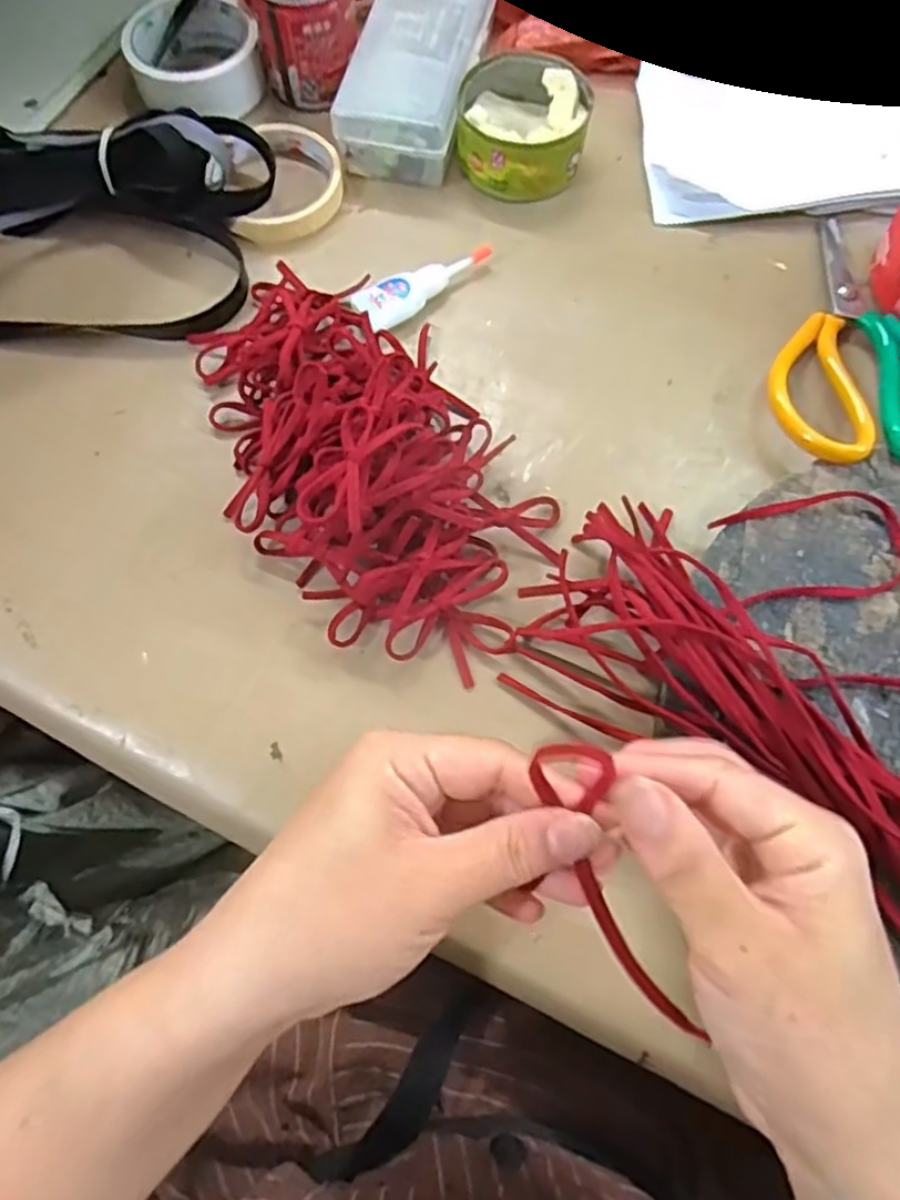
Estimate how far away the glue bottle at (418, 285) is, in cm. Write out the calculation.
Edges: (346, 304), (492, 249)
Physical span ≈ 9.5 cm
Span in the image = √((492 - 346)² + (304 - 249)²) = 156 px
Focal length ≈ 730 px
Depth = focal length × physical span / span in the image = 730 × 9.5 / 156 = 44.5 cm
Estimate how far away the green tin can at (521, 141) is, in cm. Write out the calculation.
Edges: (523, 52), (523, 203)
Physical span ≈ 9.8 cm
Span in the image = 203 - 52 = 151 px
Depth = focal length × physical span / span in the image = 730 × 9.8 / 151 = 47.4 cm
